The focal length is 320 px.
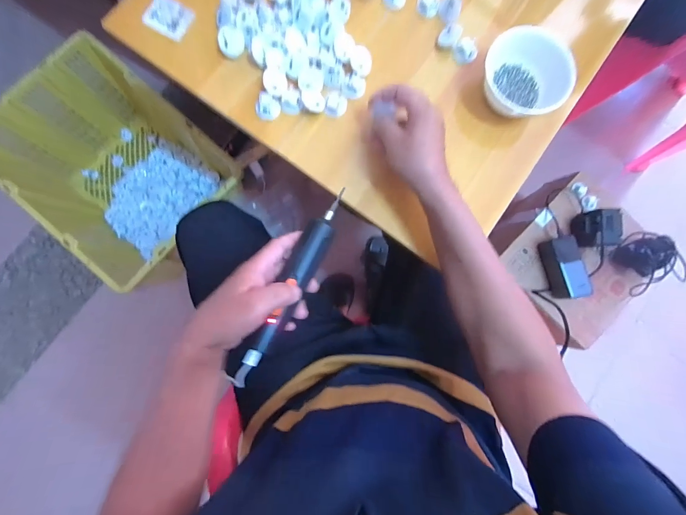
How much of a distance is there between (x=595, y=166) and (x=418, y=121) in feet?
3.217

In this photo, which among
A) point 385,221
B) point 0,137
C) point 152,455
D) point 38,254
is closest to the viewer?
point 152,455

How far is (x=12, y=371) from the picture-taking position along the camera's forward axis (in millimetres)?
801

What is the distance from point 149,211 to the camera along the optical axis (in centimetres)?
80.5

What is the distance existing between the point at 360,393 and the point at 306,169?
294 millimetres

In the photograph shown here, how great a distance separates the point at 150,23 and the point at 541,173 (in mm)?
1153

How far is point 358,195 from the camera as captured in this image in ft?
1.410

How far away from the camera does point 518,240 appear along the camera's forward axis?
0.718m

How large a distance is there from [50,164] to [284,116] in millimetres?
747

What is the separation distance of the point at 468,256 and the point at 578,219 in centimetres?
51.8

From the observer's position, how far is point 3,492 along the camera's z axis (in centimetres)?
83.2

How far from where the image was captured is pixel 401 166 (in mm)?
364

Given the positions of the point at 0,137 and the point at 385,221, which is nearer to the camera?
the point at 385,221

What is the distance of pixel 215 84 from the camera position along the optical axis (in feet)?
1.411

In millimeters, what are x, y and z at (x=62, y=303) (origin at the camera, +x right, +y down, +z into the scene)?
(-731, 120, 831)

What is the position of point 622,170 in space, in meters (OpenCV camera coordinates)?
(0.848, -0.266, 0.969)

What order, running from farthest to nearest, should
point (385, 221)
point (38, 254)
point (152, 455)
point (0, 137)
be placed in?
point (38, 254), point (0, 137), point (385, 221), point (152, 455)

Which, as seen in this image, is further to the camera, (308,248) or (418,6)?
(418,6)

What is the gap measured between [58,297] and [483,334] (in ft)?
3.329

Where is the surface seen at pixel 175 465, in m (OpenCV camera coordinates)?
(-0.164, 0.204, 0.312)

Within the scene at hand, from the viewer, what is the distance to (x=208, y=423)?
1.087 ft

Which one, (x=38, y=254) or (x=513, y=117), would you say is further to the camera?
(x=38, y=254)

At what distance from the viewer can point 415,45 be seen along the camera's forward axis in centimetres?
45.9
